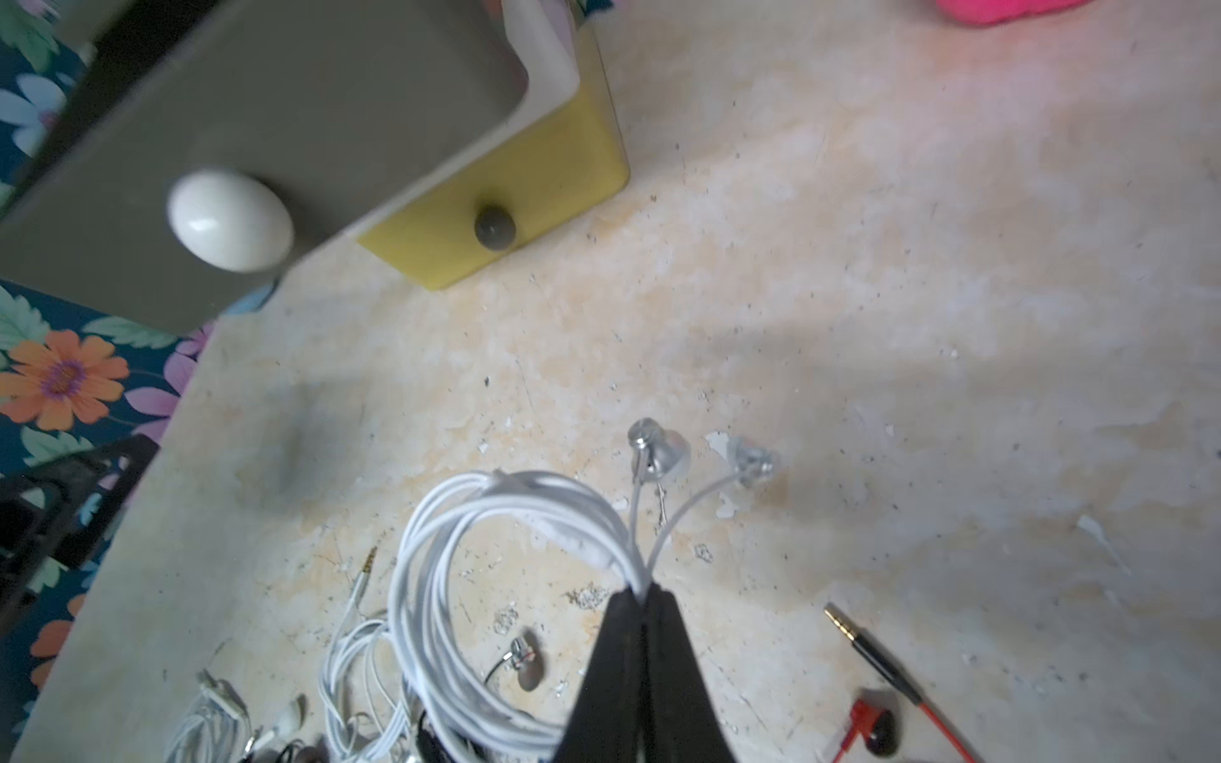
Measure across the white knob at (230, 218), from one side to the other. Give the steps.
Physical size ≈ 2.9 cm
Edges: (209, 263), (251, 178)
Size in pixels = sqrt((251 - 209)^2 + (263 - 178)^2) = 95 px
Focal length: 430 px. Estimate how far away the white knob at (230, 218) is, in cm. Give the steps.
Distance from the camera = focal length * physical size / size in pixels = 430 * 2.9 / 95 = 13.1 cm
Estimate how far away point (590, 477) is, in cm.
24.8
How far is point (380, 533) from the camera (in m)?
0.300
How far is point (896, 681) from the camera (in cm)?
16.2
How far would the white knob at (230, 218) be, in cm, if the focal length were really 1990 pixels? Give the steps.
Distance from the camera = focal length * physical size / size in pixels = 1990 * 2.9 / 95 = 60.7 cm
